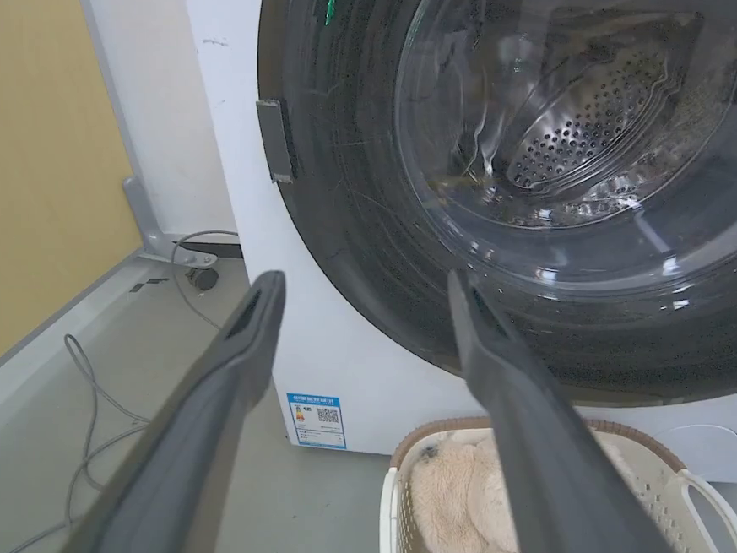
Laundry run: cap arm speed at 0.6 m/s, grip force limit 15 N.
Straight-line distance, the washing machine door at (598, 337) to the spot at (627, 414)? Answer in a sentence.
Measured in 3D, the distance from the washing machine door at (598, 337) to the spot at (627, 414) is 15.7 cm.
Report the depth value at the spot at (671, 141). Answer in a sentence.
From the lens, the spot at (671, 141) is about 33.7 cm away.
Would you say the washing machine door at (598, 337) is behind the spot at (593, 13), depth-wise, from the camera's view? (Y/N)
Y
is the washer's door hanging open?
no, it's closed
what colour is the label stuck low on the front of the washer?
blue and white
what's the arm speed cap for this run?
0.6 m/s
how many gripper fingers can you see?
two
